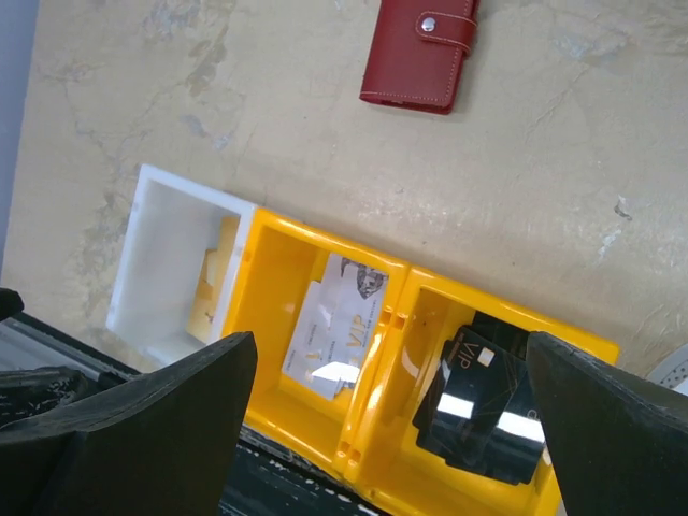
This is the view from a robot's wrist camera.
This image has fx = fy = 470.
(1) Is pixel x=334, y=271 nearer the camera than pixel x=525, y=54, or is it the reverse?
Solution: pixel x=525, y=54
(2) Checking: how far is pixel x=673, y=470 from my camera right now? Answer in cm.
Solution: 6.4 cm
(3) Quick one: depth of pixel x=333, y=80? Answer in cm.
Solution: 39.0 cm
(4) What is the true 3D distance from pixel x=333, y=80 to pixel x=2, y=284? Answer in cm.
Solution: 51.9 cm
